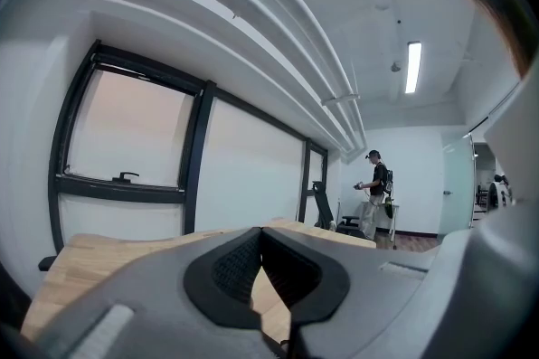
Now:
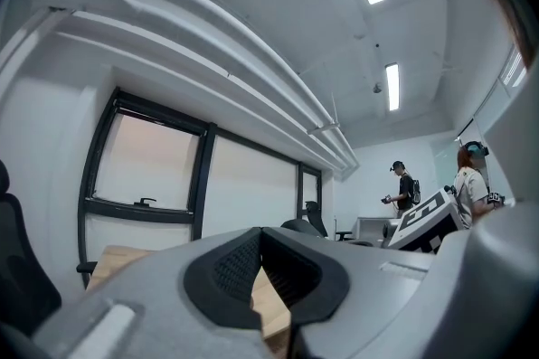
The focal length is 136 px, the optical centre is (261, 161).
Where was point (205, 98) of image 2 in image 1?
[203, 46]
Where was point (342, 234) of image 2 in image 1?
[348, 219]
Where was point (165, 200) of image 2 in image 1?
[149, 174]
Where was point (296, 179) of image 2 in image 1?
[302, 157]
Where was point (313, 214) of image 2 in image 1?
[320, 195]
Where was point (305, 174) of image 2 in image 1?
[312, 152]
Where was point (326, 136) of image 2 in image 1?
[340, 110]
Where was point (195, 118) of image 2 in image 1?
[190, 75]
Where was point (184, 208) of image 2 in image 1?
[174, 184]
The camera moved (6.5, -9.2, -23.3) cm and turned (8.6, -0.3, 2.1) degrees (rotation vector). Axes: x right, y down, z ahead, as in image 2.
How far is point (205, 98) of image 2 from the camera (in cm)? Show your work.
In image 1: (203, 46)
Lens distortion: too large to triangulate
Estimated depth ≈ 102.1 cm
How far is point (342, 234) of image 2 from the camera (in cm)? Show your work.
In image 1: (348, 219)
Lens distortion: too large to triangulate
Estimated depth ≈ 184.4 cm
